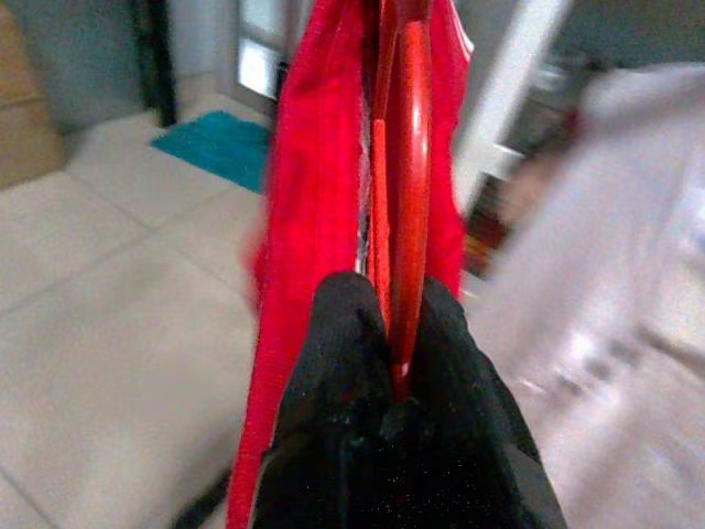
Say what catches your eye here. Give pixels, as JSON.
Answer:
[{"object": "red hanger", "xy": [407, 165]}]

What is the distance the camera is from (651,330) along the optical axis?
0.276 m

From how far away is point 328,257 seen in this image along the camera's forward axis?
121 millimetres

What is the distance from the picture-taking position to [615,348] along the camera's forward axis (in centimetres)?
29.9

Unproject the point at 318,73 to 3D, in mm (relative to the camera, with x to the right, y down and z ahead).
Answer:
(-9, -53, 125)

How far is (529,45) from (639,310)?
0.555 meters

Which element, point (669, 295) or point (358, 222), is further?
point (669, 295)

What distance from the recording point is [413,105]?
66 mm

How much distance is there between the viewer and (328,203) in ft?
0.406

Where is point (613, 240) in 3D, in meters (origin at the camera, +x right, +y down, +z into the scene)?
(0.186, -0.014, 0.314)

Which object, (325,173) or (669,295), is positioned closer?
(325,173)

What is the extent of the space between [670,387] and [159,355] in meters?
0.839

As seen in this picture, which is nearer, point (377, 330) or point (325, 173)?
point (377, 330)

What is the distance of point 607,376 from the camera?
30.2 centimetres

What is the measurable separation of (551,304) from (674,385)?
11.3cm

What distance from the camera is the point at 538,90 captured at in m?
0.739

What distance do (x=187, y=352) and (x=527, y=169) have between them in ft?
2.372

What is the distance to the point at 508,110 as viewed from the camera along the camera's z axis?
75.3 centimetres
